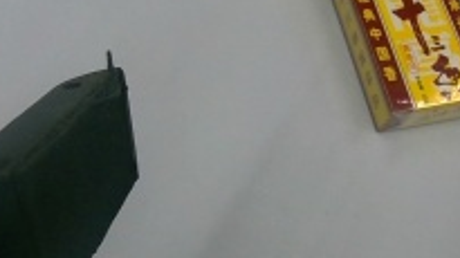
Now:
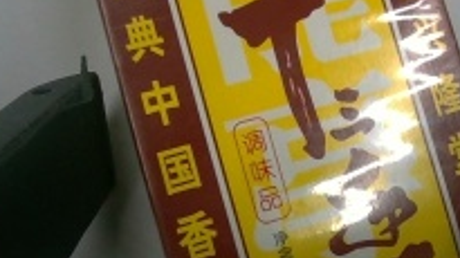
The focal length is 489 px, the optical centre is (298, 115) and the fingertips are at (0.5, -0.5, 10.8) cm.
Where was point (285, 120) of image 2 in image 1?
[415, 43]
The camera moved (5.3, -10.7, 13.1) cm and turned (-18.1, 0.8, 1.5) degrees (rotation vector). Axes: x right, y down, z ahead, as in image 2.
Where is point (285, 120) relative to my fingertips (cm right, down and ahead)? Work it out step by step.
Same point in image 1: (415, 43)
Lens distortion: small
With the camera's turn undone = (415, 43) rotated by (18.1, -0.8, -1.5) degrees = (415, -131)
Parallax in y = -131 - 120 = -251 px
Pixels from centre = -131 - 115 = -246 px
Depth = (focal length * move down - pixels from centre * move ahead) / parallax = (489 * (-10.7) - (-246) * 13.1) / (-251) = (-5232.3 - (-3222.6)) / (-251) = -2009.7 / (-251) = 8.0 cm
Right of the camera = (x - centre x) * depth / focal length = (285 - 298) * 8.0 / 489 = -0.2 cm
Down from the camera = (y - centre y) * depth / focal length = (120 - 115) * 8.0 / 489 = 0.1 cm
Offset = (right, down, depth) - fingertips = (-0.2, 0.1, 8.0) - (0.5, -0.5, 10.8) = (-0.7, 0.6, -2.8) cm
Between the fingers? maybe
